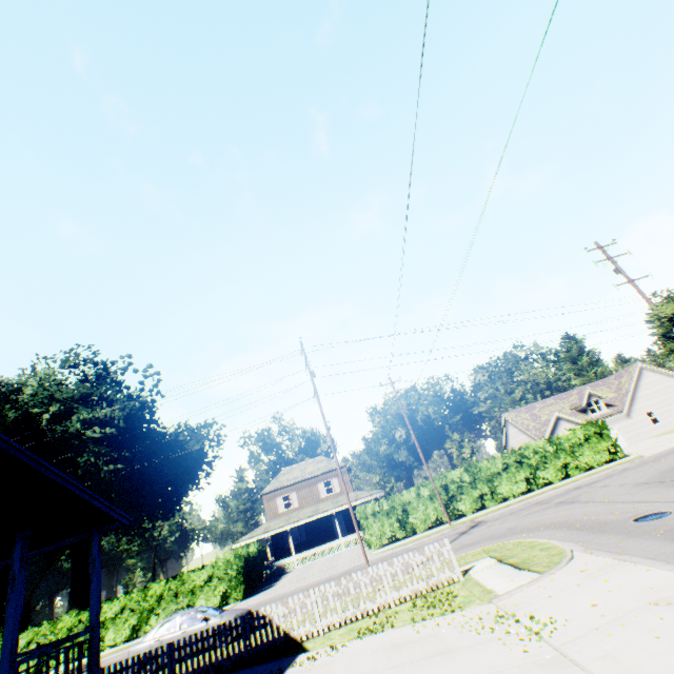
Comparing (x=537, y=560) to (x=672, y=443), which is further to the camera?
(x=672, y=443)

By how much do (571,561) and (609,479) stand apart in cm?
1485

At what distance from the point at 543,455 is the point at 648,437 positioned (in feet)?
63.8

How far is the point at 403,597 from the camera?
11.5m

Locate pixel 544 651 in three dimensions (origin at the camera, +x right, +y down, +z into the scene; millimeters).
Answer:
(3677, 5557, 5957)

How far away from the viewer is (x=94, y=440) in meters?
44.5

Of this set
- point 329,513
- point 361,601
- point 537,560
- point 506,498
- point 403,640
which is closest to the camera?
point 403,640

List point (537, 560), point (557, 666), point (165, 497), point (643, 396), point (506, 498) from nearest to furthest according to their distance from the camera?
point (557, 666)
point (537, 560)
point (506, 498)
point (643, 396)
point (165, 497)

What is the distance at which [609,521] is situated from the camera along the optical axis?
12195 mm

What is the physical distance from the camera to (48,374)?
1852 inches

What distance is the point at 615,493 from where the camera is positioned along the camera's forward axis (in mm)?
16172

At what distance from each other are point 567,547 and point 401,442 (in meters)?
65.7

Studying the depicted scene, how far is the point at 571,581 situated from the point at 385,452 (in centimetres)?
6784

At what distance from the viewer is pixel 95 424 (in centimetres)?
4375

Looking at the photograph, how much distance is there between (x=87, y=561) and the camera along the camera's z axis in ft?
158

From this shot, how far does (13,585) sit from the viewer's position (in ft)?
24.3

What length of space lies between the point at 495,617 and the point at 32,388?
199 feet

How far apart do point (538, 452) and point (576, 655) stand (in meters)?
25.4

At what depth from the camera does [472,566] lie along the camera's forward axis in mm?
12375

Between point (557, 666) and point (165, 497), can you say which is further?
point (165, 497)

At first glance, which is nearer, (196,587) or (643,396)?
(196,587)

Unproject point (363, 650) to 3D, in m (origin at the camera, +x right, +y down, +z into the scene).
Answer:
(0.63, 7.34, 7.89)

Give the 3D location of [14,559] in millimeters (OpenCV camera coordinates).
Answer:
(-7292, 5032, 7613)
